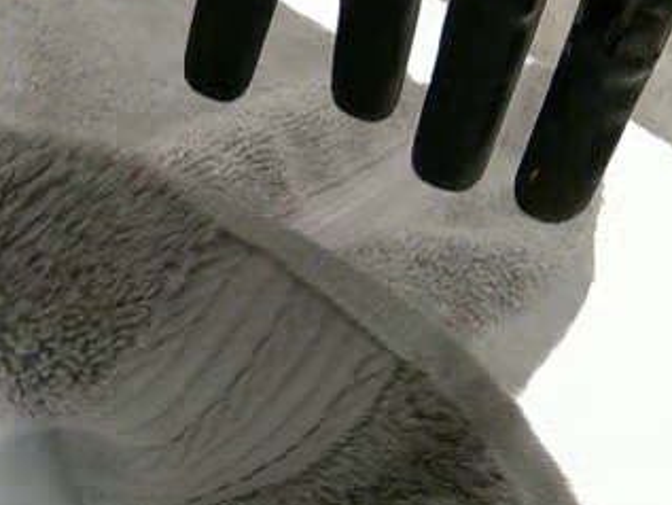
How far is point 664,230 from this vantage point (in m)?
0.50

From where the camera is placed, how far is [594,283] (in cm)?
42.0

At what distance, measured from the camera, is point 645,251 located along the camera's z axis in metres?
0.47

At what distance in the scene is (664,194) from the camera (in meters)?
0.53

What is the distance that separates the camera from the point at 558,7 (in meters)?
0.64

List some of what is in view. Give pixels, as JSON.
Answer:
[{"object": "towel", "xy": [274, 402]}]

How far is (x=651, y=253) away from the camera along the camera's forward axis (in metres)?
0.47
